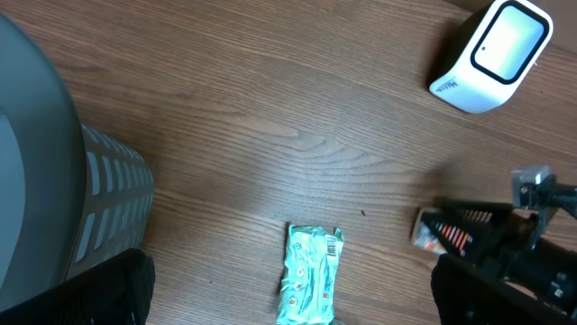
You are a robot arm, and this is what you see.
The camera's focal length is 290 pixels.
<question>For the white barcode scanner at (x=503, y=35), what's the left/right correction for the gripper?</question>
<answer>26.3 cm to the right</answer>
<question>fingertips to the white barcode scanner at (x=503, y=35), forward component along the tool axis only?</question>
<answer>Approximately 31.9 cm</answer>
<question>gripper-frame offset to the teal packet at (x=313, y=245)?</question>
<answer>3.0 cm to the right, 18.4 cm down, 21.7 cm forward</answer>
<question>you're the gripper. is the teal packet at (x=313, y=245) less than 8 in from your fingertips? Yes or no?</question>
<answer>No</answer>
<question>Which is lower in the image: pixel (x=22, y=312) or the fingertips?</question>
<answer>Pixel (x=22, y=312)</answer>
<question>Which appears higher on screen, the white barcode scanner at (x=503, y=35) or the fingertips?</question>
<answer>The white barcode scanner at (x=503, y=35)</answer>
